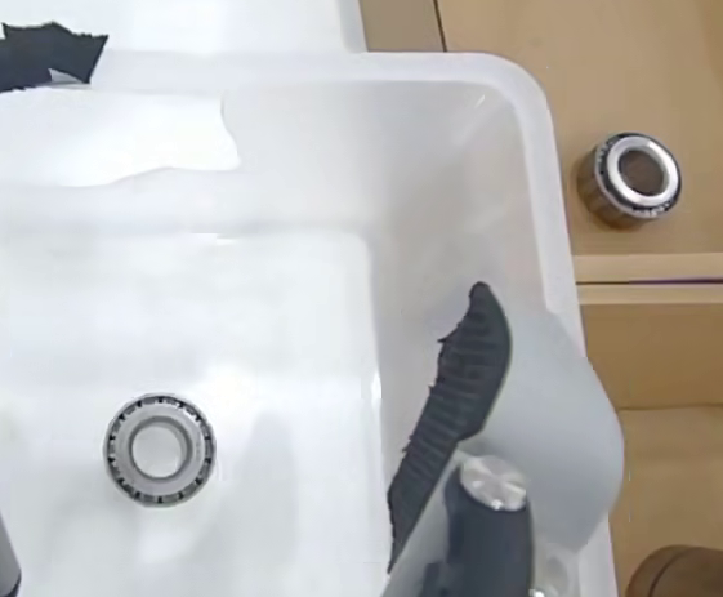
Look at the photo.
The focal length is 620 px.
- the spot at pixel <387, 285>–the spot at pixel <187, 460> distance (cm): 10.1
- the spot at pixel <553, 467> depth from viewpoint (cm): 9.4
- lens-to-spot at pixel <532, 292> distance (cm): 16.3
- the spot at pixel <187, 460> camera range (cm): 20.0
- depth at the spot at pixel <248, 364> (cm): 22.8
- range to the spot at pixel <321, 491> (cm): 22.5
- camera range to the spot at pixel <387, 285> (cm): 24.6
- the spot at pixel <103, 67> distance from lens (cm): 14.2
